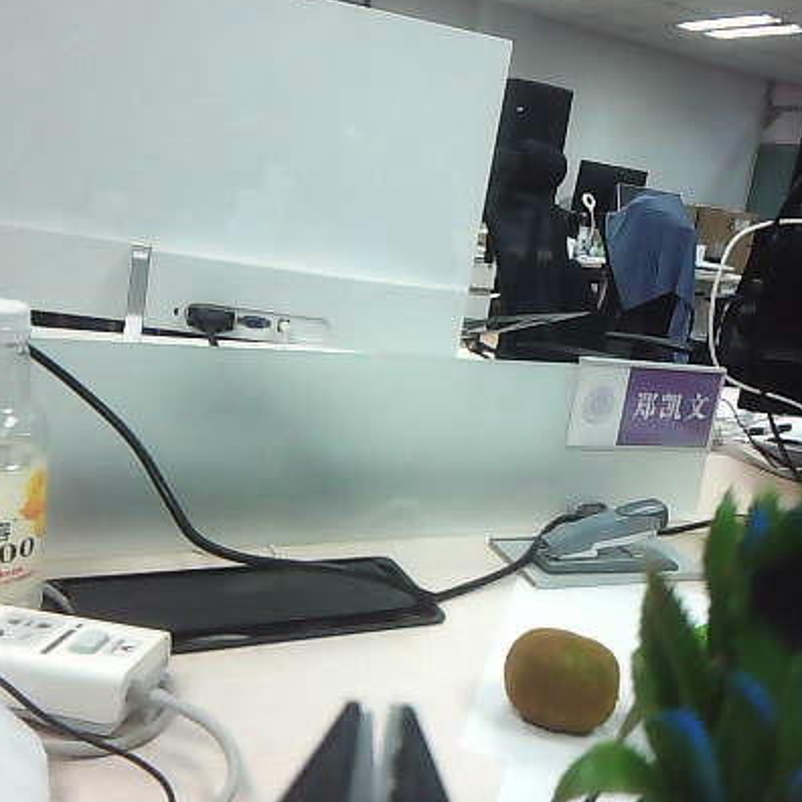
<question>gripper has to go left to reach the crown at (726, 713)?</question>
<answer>no</answer>
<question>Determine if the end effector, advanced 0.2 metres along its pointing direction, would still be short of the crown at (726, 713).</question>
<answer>no</answer>
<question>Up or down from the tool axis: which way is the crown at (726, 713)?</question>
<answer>down</answer>
